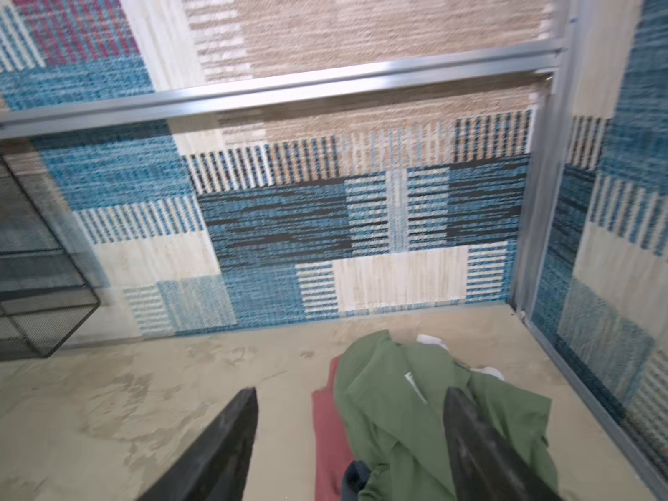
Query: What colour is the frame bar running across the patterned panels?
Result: Silver-grey
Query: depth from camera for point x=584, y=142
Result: 14 inches.
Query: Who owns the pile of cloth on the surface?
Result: Can't tell from the photo
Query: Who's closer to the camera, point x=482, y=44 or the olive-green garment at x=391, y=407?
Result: The olive-green garment at x=391, y=407.
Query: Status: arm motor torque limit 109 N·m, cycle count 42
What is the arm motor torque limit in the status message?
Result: 109 N·m
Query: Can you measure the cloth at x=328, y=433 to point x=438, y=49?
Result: 19 inches.
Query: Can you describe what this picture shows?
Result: A gripper is held above a pale beige surface with a pile of green and red cloth on it, in front of a metal frame and blue, white and tan patterned panels.
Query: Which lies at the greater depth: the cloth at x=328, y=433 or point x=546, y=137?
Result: Point x=546, y=137.
